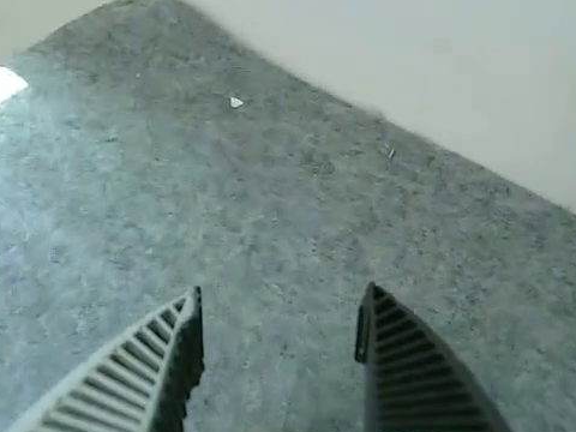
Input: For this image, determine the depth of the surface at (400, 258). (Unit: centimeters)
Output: Roughly 30.6 cm
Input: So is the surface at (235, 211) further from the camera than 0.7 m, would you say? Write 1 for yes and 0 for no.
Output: 0
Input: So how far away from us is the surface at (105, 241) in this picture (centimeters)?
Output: Roughly 29.3 cm
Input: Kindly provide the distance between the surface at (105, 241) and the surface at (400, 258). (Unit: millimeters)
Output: Roughly 162 mm
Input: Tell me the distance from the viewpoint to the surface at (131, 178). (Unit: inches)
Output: Roughly 12.3 in
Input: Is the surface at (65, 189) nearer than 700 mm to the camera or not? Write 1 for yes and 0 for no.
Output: 1
